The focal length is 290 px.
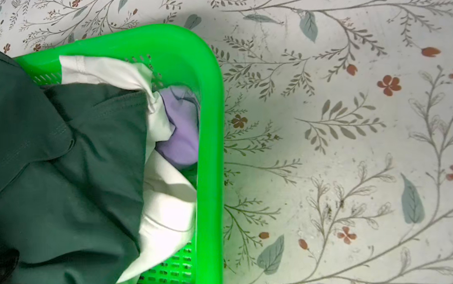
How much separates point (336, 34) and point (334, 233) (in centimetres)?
17.1

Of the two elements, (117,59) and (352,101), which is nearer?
(117,59)

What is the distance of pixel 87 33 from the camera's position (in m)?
0.379

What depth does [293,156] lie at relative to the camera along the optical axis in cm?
27.8

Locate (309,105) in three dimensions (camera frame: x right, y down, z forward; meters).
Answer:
(0.073, -0.032, 0.287)

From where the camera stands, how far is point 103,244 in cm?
20.3

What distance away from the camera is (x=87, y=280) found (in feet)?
0.627

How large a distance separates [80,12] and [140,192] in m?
0.313

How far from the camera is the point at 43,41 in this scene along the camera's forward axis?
396mm

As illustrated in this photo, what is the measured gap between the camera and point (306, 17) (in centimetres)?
31.0

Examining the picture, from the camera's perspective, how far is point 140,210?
0.227 m

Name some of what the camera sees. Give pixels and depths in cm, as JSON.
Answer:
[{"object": "dark green t-shirt", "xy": [48, 176], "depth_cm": 20.5}]

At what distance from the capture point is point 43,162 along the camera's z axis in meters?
0.211

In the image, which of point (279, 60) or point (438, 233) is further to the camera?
point (279, 60)

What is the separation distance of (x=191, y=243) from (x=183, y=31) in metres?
0.178

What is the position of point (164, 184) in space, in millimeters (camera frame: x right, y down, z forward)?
(-57, 35, 250)

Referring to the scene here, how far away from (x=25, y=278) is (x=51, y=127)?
0.371 feet
